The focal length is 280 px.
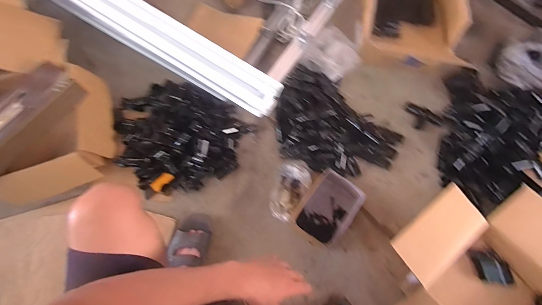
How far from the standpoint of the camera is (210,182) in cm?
90.4

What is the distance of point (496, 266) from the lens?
779mm

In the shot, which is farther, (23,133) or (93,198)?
(23,133)

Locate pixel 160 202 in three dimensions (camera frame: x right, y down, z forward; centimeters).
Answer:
(-34.9, 16.0, 88.3)

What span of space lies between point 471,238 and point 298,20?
899 mm

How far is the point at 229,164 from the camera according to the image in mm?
906

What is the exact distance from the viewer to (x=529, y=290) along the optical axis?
0.80 meters

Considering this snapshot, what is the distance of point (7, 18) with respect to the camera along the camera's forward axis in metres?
1.00

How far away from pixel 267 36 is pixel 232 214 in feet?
2.17

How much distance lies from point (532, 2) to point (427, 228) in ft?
3.86

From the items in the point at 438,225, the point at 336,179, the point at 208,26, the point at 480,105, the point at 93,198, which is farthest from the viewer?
the point at 208,26

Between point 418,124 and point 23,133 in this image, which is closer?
point 23,133

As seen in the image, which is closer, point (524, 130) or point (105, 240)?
point (105, 240)

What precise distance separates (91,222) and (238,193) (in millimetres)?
496

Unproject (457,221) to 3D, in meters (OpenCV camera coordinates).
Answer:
(0.488, 0.181, 0.729)

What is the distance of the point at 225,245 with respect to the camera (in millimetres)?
862

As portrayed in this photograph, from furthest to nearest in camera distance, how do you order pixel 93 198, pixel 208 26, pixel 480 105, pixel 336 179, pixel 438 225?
pixel 208 26 > pixel 480 105 > pixel 336 179 > pixel 438 225 > pixel 93 198

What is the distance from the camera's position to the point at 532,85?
100.1cm

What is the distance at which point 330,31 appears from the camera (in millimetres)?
996

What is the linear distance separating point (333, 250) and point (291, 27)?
32.22 inches

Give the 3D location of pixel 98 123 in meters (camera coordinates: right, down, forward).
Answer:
(-0.541, -0.091, 0.876)

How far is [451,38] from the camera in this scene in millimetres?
1000

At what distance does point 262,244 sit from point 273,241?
3.8 cm
